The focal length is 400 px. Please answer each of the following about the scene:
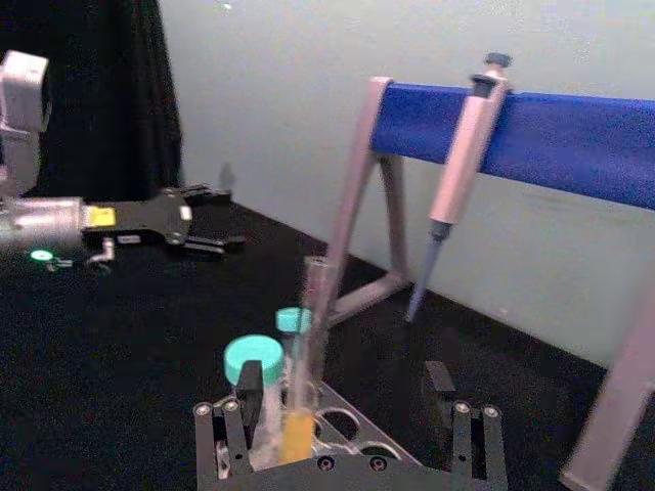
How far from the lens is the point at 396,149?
39.7 cm

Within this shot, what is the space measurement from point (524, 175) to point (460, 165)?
5.0cm

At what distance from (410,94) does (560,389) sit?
320 mm

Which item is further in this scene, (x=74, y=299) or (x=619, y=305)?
(x=74, y=299)

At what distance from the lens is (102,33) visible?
0.85 meters

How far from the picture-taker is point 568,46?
0.38 meters

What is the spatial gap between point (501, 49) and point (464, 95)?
12.0 cm

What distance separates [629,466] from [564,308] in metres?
0.17

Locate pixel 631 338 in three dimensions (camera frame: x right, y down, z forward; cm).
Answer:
(20.2, 6.1, 26.3)

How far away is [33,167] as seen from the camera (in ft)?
1.04

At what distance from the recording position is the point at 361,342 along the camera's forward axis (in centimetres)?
44.8

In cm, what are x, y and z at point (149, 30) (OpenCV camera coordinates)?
(-38.1, -47.0, 86.9)

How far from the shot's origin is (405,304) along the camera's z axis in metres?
0.52

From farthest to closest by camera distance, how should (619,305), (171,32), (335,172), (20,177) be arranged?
(171,32), (335,172), (619,305), (20,177)

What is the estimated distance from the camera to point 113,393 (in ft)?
1.18

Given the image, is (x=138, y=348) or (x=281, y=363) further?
(x=138, y=348)

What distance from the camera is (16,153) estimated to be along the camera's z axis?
0.30 metres

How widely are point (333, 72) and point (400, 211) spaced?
0.806 ft

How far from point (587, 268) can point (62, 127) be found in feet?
3.19

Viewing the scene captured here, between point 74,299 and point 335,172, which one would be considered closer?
point 74,299

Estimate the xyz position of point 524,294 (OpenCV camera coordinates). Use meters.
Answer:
(0.233, 0.057, 0.470)

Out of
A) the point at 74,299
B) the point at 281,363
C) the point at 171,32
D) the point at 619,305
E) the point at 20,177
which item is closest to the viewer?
the point at 281,363

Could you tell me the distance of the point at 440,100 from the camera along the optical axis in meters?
0.36
